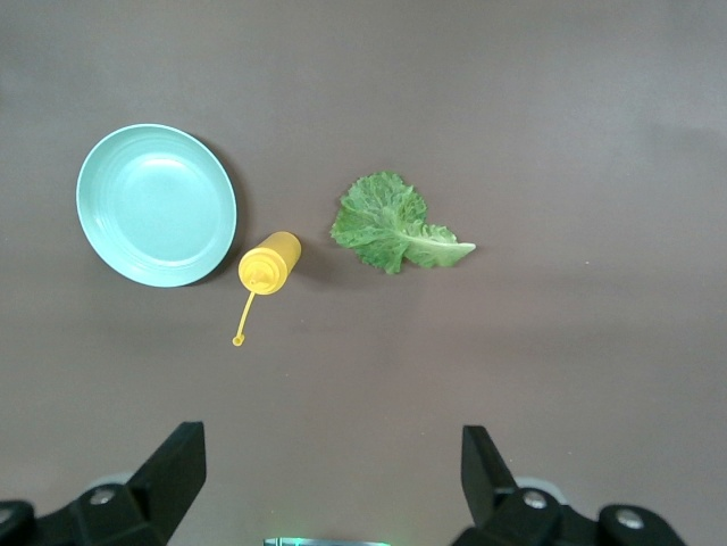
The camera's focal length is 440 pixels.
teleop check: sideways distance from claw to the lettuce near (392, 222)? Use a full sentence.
Seen from the wrist camera, the lettuce near (392, 222) is offset from the fingertips by 4.6 cm to the right.
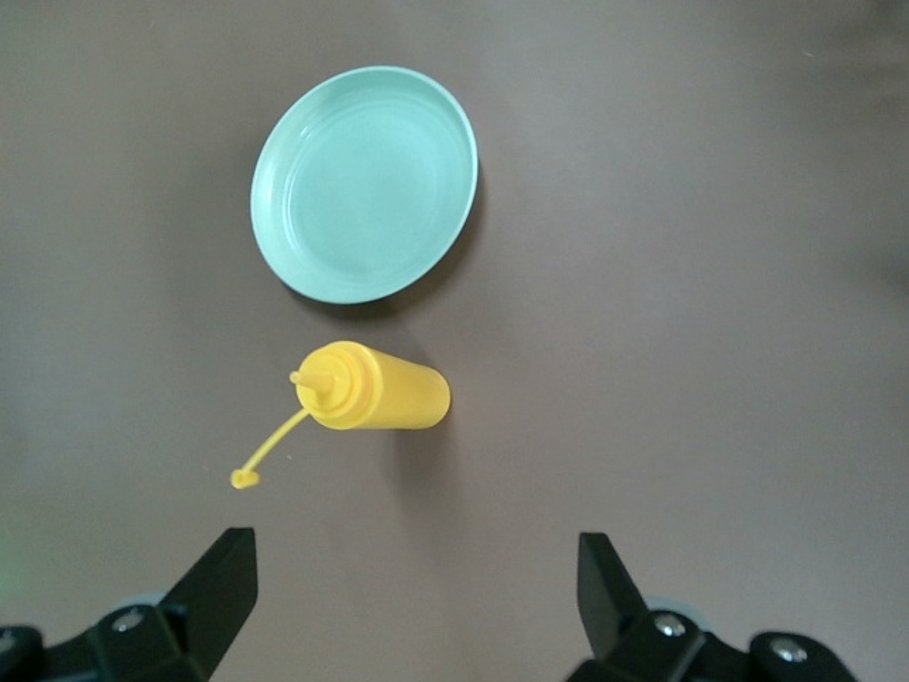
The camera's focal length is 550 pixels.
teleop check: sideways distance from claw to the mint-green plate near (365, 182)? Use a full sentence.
Seen from the wrist camera, the mint-green plate near (365, 182) is offset from the fingertips by 6.3 cm to the left.
